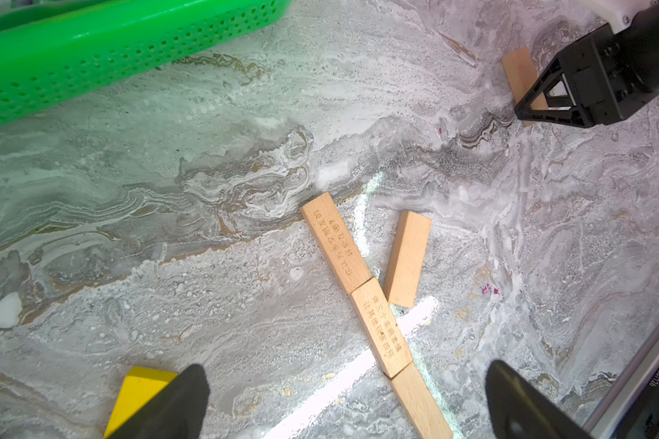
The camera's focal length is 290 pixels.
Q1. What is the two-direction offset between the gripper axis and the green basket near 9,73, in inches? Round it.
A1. left by 5 inches / up by 3 inches

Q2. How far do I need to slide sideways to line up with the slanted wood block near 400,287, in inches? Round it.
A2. right by 2 inches

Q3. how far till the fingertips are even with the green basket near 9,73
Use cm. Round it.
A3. 6 centimeters

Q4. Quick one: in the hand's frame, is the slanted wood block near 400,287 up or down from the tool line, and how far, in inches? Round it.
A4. down by 3 inches

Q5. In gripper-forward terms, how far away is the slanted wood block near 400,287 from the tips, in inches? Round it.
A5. 5 inches

